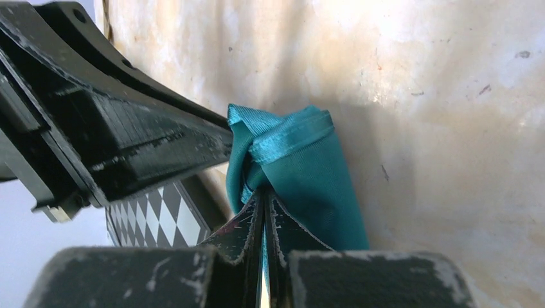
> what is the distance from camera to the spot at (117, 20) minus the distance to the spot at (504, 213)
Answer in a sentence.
The spot at (117, 20) sits deeper in the scene than the spot at (504, 213), by 29.9 centimeters.
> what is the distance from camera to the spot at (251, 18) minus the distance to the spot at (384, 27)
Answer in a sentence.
The spot at (251, 18) sits deeper in the scene than the spot at (384, 27), by 5.9 centimeters.
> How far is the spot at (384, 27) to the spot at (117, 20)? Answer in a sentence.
distance from the spot at (384, 27) to the spot at (117, 20) is roughly 40.6 centimeters
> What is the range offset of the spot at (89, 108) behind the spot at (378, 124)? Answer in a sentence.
From the viewpoint, the spot at (89, 108) is farther than the spot at (378, 124) by approximately 2.2 centimeters.
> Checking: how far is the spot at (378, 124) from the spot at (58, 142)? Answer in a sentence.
A string stretched from the spot at (378, 124) to the spot at (58, 142) would measure 14.4 centimeters.
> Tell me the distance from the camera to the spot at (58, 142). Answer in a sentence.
The spot at (58, 142) lies at roughly 12.9 centimeters from the camera.
